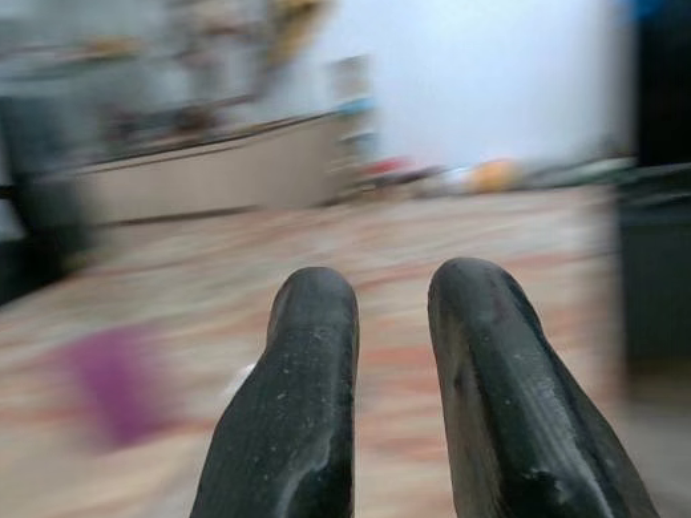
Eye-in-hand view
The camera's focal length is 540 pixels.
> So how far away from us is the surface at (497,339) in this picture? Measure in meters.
It's about 0.073 m away.
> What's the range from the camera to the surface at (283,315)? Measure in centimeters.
8.5 cm or so.
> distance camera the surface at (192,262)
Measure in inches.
42.6 in from the camera.
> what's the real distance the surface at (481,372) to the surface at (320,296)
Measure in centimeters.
Somewhere around 3.0 cm.
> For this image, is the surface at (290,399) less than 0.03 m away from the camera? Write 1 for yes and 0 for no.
0
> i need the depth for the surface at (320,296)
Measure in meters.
0.089 m, roughly.
